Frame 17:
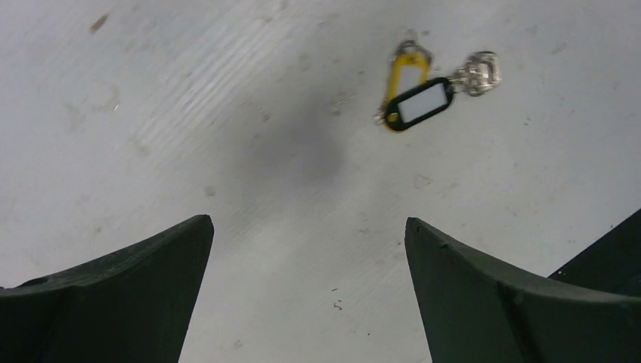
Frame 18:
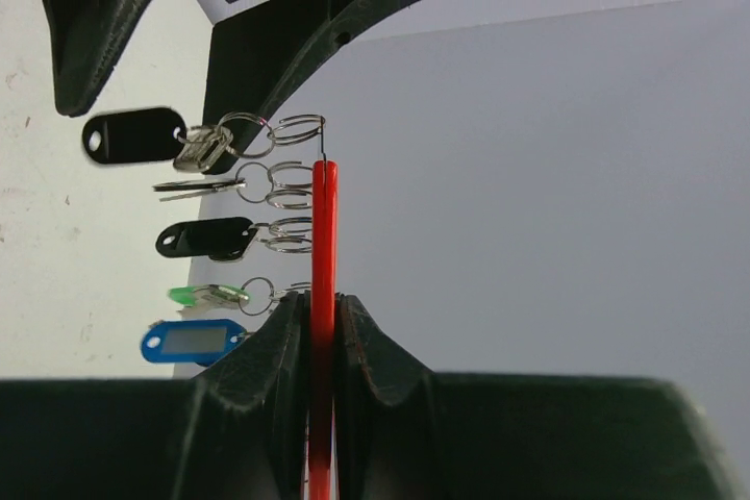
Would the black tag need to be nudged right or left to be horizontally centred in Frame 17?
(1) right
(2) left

(2) left

